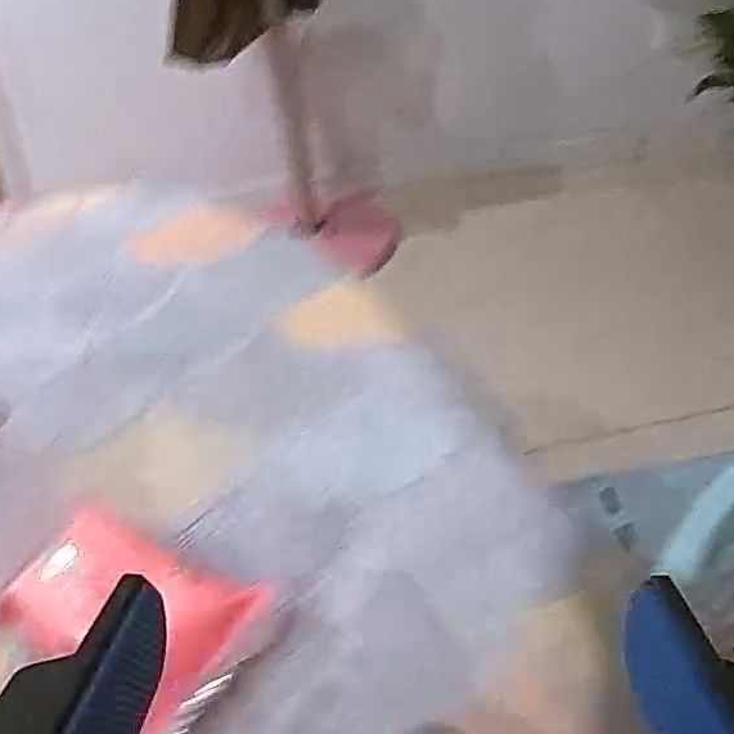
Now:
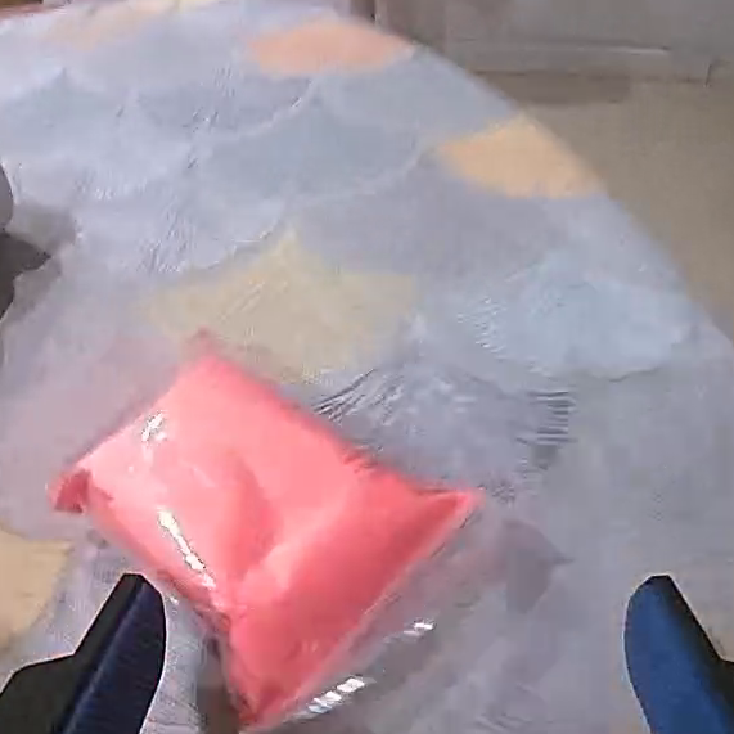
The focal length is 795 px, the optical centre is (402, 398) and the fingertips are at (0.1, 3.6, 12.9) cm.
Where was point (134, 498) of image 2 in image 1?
[41, 612]
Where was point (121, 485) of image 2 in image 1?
[32, 604]
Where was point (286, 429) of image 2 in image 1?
[150, 554]
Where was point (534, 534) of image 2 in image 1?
[324, 613]
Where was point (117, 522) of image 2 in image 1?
[39, 628]
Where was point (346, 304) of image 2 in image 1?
[200, 454]
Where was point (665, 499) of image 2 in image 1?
[426, 578]
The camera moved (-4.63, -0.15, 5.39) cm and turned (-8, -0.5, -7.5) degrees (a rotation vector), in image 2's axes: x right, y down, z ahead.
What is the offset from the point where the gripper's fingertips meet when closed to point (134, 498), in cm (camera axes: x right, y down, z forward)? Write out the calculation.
Match in image 1: (41, 612)
Lens distortion: too large to triangulate
Depth ≈ 12.6 cm
Right of the camera ≈ -4.5 cm
Down from the camera ≈ 1.7 cm
From the fingertips = (right, down, depth) - fingertips = (-4.5, 1.7, 12.6) - (0.1, 3.6, 12.9) = (-4.6, -1.9, -0.3) cm
Is that point where the fingertips would close? no
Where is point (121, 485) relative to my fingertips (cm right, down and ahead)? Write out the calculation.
Match in image 1: (32, 604)
Lens distortion: too large to triangulate
Depth ≈ 12.7 cm
Right of the camera ≈ -4.7 cm
Down from the camera ≈ 1.5 cm
From the fingertips = (right, down, depth) - fingertips = (-4.7, 1.5, 12.7) - (0.1, 3.6, 12.9) = (-4.8, -2.1, -0.2) cm
Is that point where the fingertips would close? no
